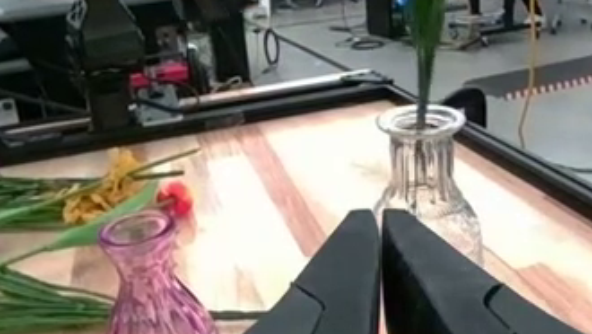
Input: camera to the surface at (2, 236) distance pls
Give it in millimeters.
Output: 541
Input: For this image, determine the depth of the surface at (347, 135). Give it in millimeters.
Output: 708
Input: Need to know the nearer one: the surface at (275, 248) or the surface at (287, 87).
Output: surface at (275, 248)
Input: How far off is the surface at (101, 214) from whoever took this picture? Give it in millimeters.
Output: 542
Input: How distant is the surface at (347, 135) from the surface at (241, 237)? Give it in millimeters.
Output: 260
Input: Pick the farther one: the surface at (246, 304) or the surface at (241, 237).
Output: surface at (241, 237)
